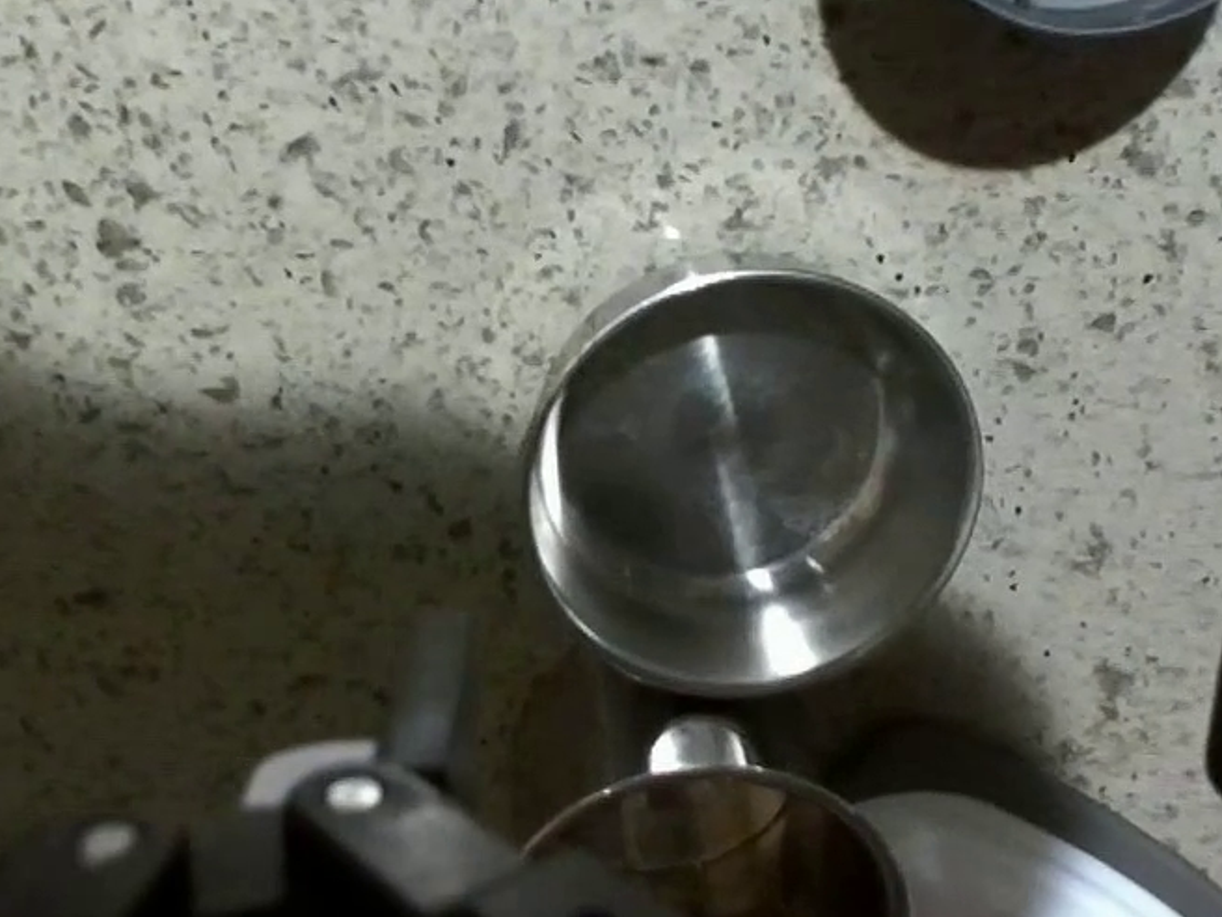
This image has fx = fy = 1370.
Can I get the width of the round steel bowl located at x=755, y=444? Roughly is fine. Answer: 11 cm.
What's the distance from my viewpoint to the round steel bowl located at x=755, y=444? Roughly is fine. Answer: 36 cm.
